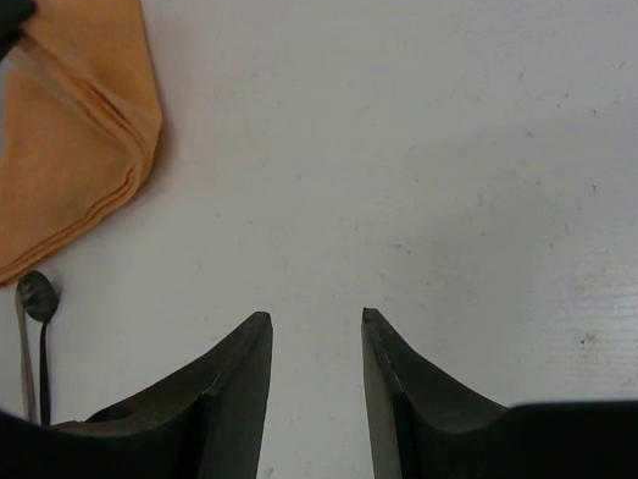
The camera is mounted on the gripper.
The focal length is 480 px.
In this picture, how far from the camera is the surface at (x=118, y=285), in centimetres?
approximately 44.3 centimetres
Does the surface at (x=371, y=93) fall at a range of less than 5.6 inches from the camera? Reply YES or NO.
NO
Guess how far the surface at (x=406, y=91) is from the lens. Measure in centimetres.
approximately 33.0 centimetres
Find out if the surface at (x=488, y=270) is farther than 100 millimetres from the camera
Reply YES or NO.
YES
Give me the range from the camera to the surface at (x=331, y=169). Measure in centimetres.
approximately 34.5 centimetres
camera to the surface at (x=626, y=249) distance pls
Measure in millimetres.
approximately 225 millimetres
